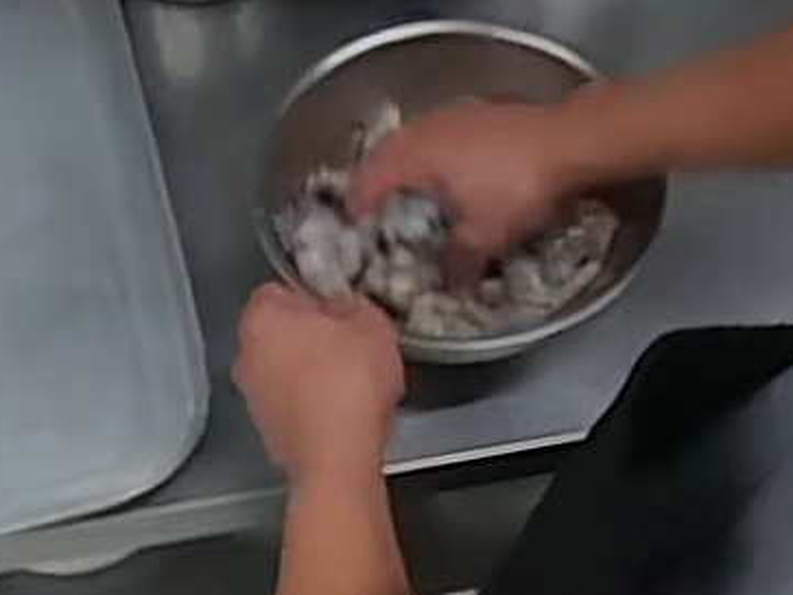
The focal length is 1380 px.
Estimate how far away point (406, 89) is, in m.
0.715
